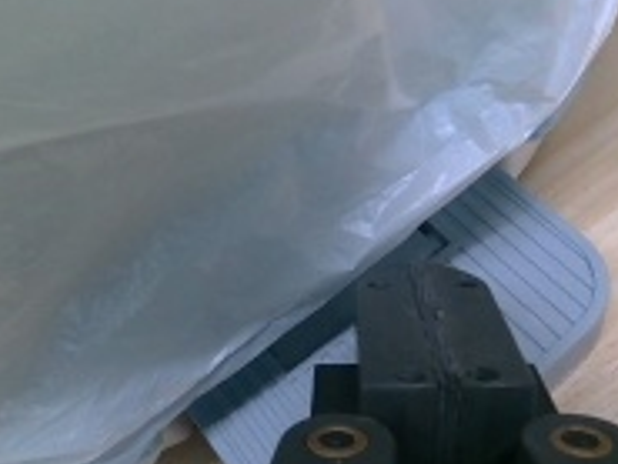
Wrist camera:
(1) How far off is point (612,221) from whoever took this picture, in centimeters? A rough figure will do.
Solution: Roughly 13 centimetres from the viewpoint.
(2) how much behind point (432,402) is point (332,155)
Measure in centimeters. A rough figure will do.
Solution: by 3 centimetres
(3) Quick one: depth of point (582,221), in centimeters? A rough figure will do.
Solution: About 13 centimetres.
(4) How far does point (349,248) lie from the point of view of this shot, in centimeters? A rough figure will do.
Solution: I'd say 10 centimetres.
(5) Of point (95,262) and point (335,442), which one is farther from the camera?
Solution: Point (95,262) is more distant.
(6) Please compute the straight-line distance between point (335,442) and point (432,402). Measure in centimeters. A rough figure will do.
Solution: Somewhere around 1 centimetre.
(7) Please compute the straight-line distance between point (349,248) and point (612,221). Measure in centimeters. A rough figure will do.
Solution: 6 centimetres or so.
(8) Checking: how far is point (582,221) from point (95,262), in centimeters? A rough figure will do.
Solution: Just about 9 centimetres.
